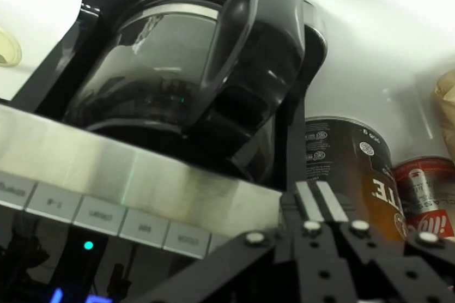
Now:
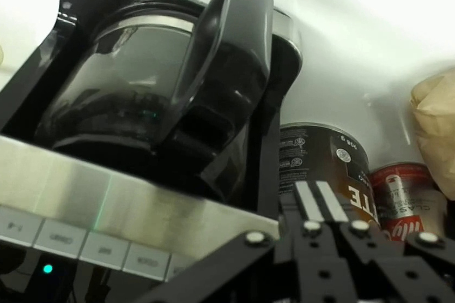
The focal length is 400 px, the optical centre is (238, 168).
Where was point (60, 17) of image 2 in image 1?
[83, 9]
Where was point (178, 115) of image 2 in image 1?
[211, 96]
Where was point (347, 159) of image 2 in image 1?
[371, 152]
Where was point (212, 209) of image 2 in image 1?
[248, 189]
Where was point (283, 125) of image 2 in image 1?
[306, 117]
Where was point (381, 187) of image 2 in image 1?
[404, 181]
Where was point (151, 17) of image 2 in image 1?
[176, 5]
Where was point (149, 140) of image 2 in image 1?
[178, 123]
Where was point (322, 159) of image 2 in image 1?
[345, 153]
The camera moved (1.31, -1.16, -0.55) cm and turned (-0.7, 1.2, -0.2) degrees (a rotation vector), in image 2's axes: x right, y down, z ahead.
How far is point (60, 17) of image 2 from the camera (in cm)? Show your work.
Match in image 1: (83, 9)
Lens distortion: small
With the camera's turn undone = (83, 9) rotated by (0.7, -1.2, 0.2) degrees = (73, 1)
Disparity in y = 1 - 17 = -16 px
Pixels from centre = 1 - 168 = -167 px
Depth = (focal length * move down - pixels from centre * move ahead) / disparity = (400 * (-1.16) - (-167) * (-0.55)) / (-16) = (-464 - 91.85) / (-16) = -555.85 / (-16) = 34.7 cm
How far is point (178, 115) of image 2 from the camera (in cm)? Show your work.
Match in image 1: (211, 96)
Lens distortion: small
With the camera's turn undone = (211, 96) rotated by (0.7, -1.2, 0.2) degrees = (203, 91)
Disparity in x = 203 - 178 = 25 px
Pixels from centre = 203 - 238 = -35 px
Depth = (focal length * move right - pixels from centre * move ahead) / disparity = (400 * 1.31 - (-35) * (-0.55)) / 25 = (524 - 19.25) / 25 = 504.75 / 25 = 20.2 cm
